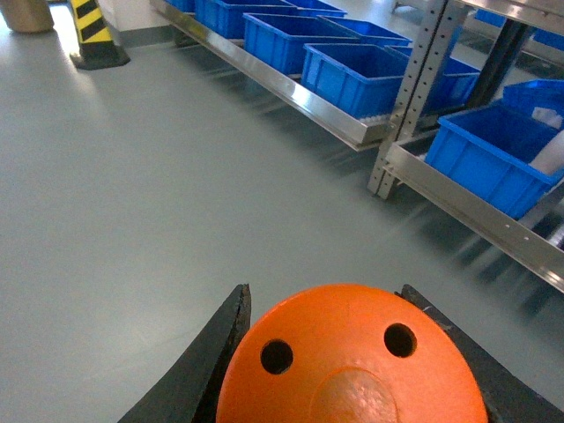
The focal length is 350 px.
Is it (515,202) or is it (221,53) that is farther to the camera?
(221,53)

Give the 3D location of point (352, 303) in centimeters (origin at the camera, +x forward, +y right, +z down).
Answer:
(6.8, 1.3, 1.6)

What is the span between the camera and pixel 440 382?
0.223 feet

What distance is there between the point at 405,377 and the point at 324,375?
15 mm

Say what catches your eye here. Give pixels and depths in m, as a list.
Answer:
- orange cap (348, 361): 0.063 m

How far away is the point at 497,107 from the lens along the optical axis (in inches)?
53.91

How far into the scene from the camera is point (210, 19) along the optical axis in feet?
6.34

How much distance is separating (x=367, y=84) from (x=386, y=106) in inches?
7.09

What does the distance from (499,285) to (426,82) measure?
804 mm

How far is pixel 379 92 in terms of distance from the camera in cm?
135.2

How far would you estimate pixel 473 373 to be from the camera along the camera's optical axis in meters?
0.07

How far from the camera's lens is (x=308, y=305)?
69 mm

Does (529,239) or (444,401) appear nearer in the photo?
(444,401)

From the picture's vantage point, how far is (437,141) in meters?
1.13

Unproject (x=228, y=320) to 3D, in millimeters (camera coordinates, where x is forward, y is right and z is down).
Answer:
(66, -11, 19)

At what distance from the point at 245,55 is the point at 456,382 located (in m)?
1.87

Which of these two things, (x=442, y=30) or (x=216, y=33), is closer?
(x=442, y=30)

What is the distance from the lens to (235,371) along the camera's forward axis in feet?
0.21
